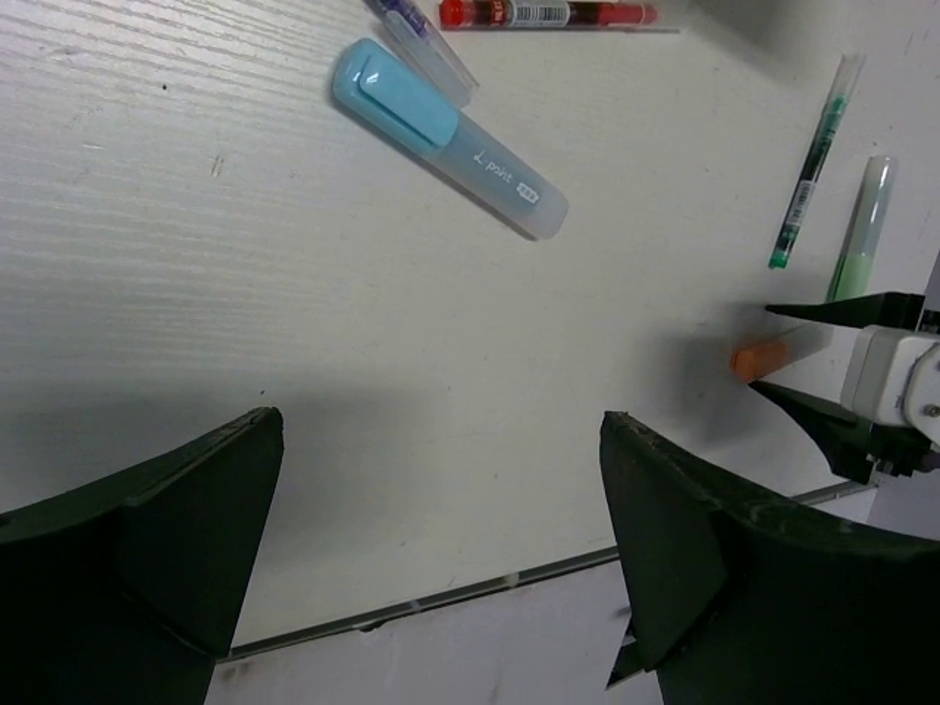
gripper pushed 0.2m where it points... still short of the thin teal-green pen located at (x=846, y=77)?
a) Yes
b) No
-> a) Yes
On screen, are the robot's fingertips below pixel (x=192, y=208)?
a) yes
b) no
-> a) yes
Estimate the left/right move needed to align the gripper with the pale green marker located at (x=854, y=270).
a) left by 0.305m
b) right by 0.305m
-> b) right by 0.305m
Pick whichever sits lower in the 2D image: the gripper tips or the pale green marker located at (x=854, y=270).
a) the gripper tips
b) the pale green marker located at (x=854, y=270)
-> a) the gripper tips
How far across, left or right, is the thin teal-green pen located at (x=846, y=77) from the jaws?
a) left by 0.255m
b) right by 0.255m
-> b) right by 0.255m
